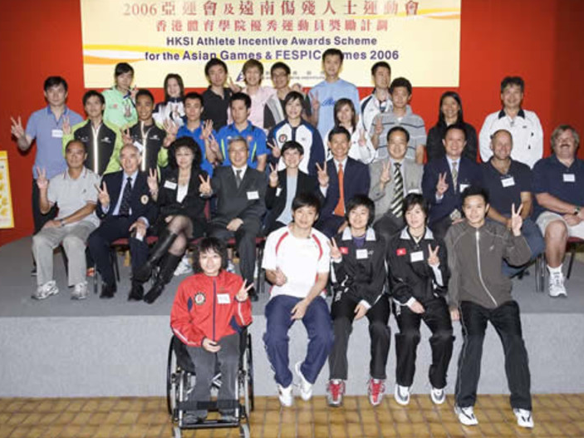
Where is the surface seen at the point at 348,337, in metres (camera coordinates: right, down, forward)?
(0.36, 0.75, 3.55)

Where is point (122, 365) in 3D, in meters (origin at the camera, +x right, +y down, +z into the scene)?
(-1.12, 0.96, 3.63)

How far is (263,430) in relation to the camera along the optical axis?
126 inches

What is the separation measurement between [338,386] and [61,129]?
132 inches

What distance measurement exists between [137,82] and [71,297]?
11.0 feet

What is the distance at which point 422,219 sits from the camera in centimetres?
358

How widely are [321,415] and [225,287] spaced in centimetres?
97

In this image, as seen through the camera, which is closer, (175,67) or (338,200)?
(338,200)

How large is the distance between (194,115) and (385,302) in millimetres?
2352

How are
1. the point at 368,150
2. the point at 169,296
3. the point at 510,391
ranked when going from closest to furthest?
the point at 510,391 → the point at 169,296 → the point at 368,150

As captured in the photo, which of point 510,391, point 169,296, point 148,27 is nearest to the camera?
point 510,391

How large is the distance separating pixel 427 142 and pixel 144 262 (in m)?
2.73

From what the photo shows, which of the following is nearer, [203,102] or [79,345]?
[79,345]

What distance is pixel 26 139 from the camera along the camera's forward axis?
5.01 m

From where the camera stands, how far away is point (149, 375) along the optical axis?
3.65 meters

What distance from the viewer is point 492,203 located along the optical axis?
446cm

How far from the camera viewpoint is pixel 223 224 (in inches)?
172

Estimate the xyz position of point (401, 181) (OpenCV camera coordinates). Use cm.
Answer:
(88, -30, 448)

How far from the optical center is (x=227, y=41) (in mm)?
6498

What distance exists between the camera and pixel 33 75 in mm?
6578

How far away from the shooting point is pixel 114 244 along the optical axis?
4.23 m

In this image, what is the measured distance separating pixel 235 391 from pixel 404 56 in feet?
15.8

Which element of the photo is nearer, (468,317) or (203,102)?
(468,317)
